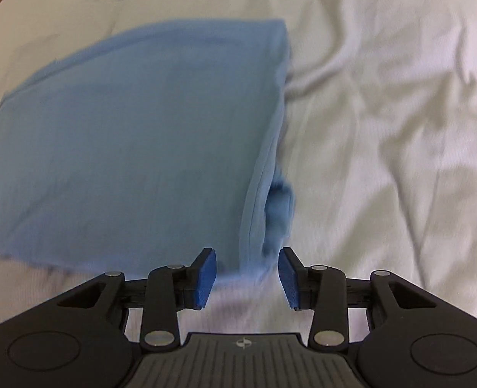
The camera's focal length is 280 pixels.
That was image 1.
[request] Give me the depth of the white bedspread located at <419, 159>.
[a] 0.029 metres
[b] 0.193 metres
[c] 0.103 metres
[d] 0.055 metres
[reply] b
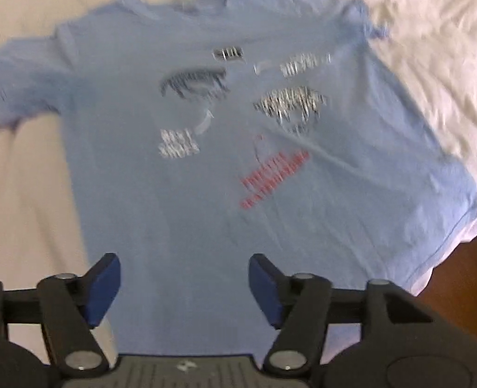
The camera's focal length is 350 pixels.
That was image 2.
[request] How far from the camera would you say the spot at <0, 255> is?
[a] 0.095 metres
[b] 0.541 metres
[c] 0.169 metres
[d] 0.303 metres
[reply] d
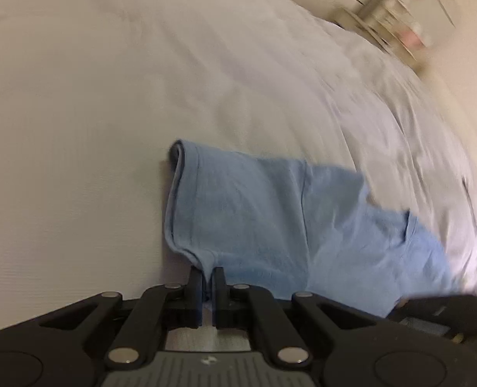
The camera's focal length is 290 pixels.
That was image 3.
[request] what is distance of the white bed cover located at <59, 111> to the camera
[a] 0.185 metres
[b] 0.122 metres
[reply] a
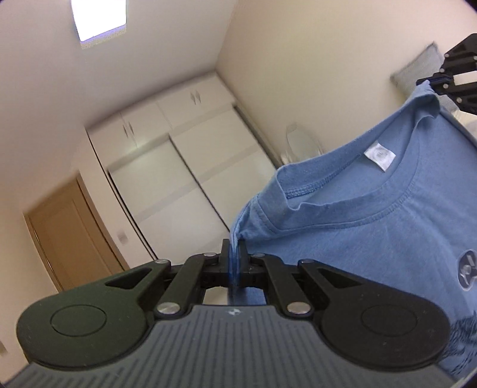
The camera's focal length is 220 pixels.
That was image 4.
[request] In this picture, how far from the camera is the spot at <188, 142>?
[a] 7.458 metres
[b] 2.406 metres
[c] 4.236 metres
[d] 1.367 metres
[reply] b
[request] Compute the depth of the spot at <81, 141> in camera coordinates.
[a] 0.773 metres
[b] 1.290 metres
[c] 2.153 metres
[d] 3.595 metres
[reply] c
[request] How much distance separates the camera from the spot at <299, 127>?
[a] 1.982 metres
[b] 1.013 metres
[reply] a
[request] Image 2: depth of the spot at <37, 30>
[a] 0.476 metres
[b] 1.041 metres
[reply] a
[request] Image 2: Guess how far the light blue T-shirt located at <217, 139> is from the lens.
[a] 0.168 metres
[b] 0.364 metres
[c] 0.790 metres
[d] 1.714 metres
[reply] b
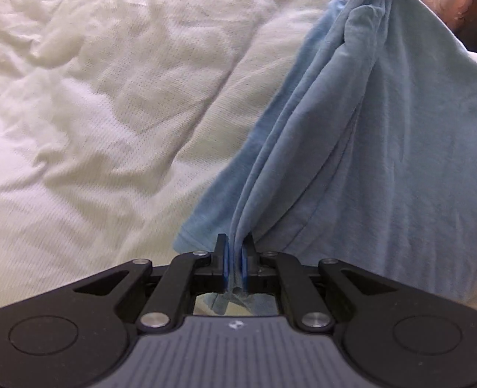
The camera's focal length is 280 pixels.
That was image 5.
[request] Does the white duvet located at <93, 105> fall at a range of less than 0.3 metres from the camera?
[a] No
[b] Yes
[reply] b
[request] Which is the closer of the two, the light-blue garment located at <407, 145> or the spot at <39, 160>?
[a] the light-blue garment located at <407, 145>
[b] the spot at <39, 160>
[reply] a
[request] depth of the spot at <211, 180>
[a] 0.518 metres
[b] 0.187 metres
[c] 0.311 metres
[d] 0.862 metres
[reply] b
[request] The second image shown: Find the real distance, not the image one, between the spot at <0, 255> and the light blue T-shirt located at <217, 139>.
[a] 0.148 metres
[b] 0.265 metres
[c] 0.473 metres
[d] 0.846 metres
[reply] b
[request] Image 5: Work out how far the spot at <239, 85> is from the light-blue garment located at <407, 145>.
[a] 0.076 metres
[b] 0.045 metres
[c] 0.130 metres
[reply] c
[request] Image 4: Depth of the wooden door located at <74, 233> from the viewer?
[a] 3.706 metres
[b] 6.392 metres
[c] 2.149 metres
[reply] c
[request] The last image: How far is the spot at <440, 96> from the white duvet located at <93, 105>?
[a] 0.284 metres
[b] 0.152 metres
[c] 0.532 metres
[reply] a
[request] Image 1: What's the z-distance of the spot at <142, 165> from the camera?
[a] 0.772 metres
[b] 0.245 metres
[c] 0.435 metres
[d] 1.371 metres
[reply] b
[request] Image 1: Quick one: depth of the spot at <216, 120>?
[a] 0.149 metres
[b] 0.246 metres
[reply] b
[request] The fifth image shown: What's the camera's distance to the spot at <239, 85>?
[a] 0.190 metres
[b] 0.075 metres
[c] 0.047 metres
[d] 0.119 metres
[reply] a
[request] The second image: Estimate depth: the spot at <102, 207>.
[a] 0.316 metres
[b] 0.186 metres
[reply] a
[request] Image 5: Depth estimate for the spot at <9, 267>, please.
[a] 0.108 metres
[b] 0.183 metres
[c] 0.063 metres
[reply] b
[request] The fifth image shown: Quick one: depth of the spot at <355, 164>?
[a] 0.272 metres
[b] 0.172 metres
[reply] b
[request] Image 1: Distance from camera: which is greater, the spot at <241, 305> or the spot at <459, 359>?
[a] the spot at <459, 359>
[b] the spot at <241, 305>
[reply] b
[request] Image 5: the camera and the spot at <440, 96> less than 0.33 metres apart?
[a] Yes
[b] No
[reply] a
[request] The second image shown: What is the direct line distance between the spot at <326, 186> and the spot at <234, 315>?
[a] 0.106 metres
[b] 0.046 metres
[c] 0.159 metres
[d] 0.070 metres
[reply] c
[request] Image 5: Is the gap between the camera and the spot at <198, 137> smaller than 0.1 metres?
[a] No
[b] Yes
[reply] a
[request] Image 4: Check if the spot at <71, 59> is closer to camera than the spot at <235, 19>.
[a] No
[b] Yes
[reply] b
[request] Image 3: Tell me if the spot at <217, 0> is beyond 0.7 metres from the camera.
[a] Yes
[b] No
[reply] b
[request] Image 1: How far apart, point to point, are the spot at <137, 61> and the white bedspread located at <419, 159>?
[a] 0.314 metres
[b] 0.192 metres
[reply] a
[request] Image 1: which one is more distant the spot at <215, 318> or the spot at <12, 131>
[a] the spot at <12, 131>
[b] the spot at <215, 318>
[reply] a
